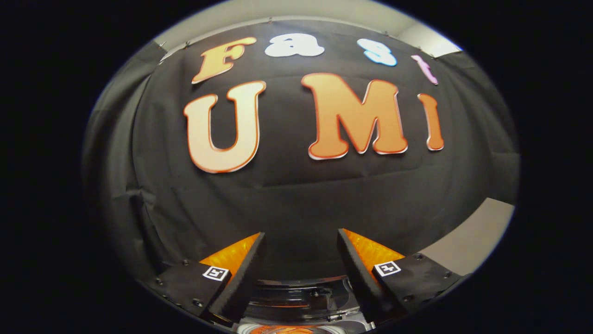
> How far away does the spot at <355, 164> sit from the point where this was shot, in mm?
462 millimetres
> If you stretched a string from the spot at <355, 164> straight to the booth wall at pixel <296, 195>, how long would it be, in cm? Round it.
22 centimetres
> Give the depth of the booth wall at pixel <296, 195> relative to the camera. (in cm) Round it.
47 centimetres
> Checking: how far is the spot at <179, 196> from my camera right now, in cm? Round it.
47 centimetres
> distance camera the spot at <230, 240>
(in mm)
500 millimetres
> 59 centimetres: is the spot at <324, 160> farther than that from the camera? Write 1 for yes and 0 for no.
0
